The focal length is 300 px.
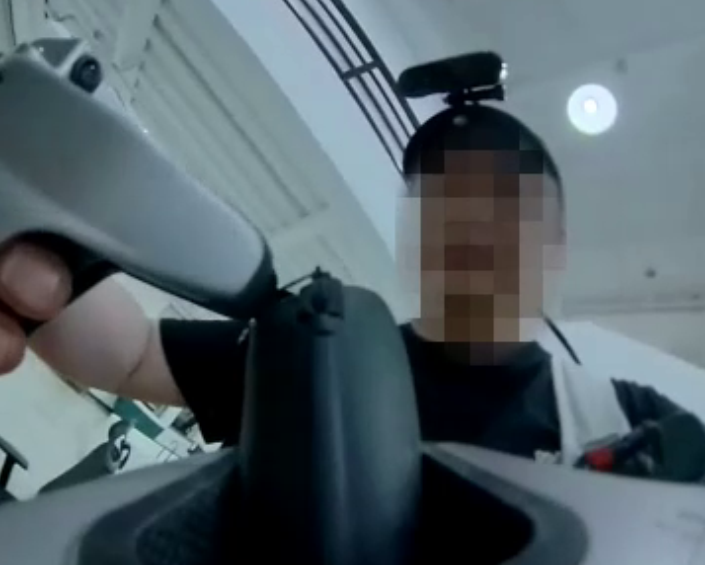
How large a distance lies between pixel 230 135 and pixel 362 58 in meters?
1.057

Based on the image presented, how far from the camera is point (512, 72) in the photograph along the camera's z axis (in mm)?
3177

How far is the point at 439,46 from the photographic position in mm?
3106

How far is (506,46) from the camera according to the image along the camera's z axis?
2.979m

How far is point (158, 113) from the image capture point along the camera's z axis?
191.7 cm

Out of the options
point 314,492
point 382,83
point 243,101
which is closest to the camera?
point 314,492

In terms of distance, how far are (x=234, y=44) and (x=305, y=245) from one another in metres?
1.408

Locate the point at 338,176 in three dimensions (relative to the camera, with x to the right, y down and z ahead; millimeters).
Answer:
(-65, -542, 1485)

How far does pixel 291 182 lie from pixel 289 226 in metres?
0.388

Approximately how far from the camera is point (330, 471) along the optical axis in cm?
8.5

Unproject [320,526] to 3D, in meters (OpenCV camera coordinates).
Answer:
(-0.009, 0.081, 0.081)

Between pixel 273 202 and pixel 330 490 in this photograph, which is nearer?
pixel 330 490

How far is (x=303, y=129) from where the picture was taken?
4.418ft

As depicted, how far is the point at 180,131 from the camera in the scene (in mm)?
1966

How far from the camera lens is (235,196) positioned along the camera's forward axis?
2.223 metres

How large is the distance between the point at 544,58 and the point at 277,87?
3.630 metres

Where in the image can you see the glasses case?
(334, 473)

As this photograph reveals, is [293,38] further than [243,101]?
No
